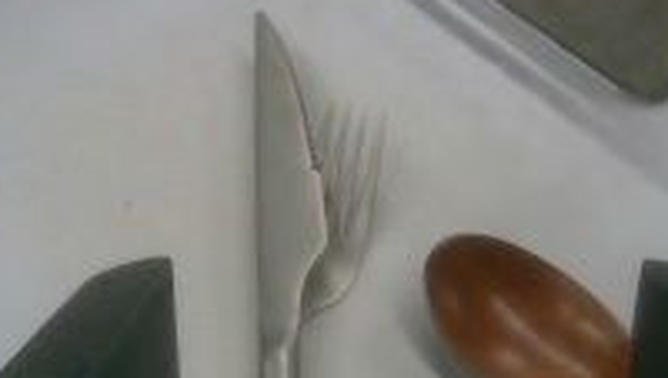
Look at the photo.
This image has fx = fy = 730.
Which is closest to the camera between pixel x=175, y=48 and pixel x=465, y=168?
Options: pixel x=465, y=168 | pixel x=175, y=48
pixel x=465, y=168

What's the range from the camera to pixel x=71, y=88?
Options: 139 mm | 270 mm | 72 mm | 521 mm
270 mm

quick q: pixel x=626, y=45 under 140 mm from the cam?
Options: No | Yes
No

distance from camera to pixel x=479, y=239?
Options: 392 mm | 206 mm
206 mm

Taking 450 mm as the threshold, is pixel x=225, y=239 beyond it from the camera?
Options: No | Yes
No

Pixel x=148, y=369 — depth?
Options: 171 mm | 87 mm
87 mm

